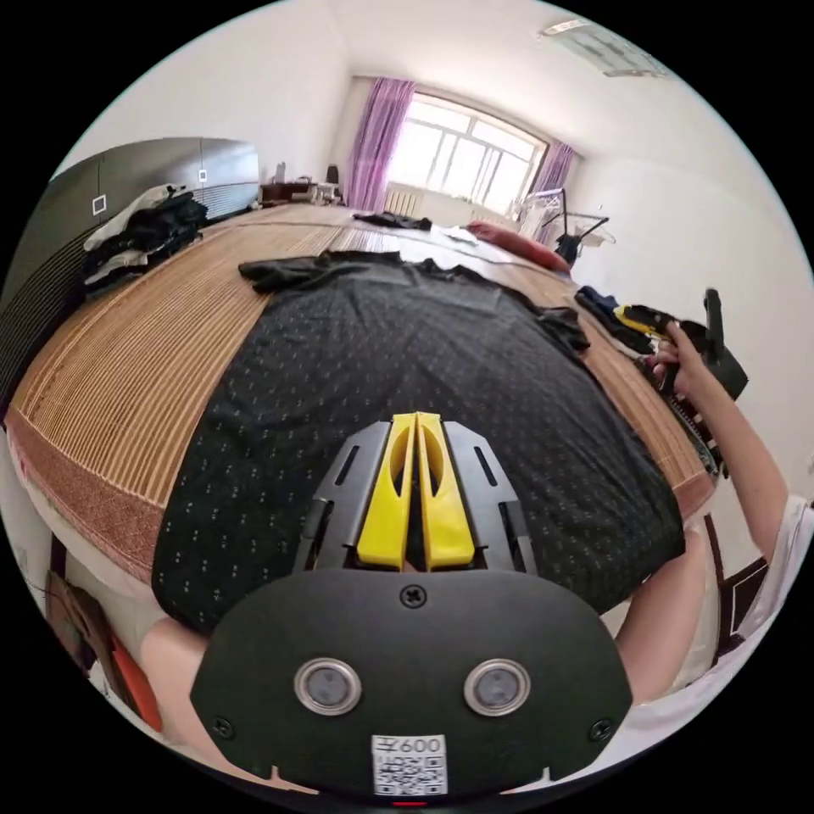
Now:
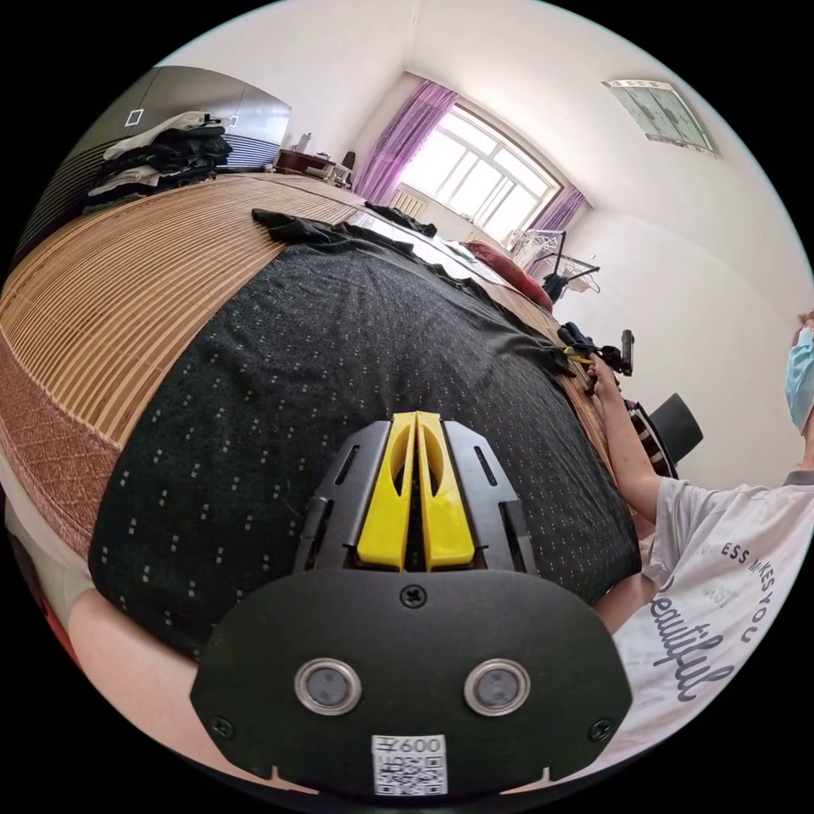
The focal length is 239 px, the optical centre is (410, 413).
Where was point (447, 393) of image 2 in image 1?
[432, 405]
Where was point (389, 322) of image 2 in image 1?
[371, 347]
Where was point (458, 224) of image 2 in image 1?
[457, 207]
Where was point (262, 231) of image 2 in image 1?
[249, 286]
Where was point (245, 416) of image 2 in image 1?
[246, 468]
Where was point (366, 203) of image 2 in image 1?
[355, 216]
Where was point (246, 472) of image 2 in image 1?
[250, 509]
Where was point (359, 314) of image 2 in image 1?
[340, 349]
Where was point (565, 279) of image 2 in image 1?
[578, 237]
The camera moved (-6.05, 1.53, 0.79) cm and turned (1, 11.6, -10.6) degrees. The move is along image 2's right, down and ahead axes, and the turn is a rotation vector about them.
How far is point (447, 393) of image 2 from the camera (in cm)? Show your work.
Match in image 1: (432, 405)
Lens distortion: small
Corrected for the turn = (432, 405) rotated by (-1, -11.6, 10.6) degrees = (384, 409)
Shift in x = 384 - 447 = -63 px
Pixels from centre = 384 - 410 = -26 px
Depth = (focal length × move right - pixels from centre × move ahead) / shift = (239 × (-6.05) - (-26) × 0.79) / (-63) = (-1445.95 - (-20.54)) / (-63) = -1425.41 / (-63) = 22.6 cm
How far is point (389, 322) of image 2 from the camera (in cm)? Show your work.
Match in image 1: (371, 347)
Lens distortion: small
Corrected for the turn = (371, 347) rotated by (-1, -11.6, 10.6) degrees = (333, 337)
Shift in x = 333 - 389 = -56 px
Pixels from centre = 333 - 410 = -77 px
Depth = (focal length × move right - pixels from centre × move ahead) / shift = (239 × (-6.05) - (-77) × 0.79) / (-56) = (-1445.95 - (-60.83)) / (-56) = -1385.12 / (-56) = 24.7 cm
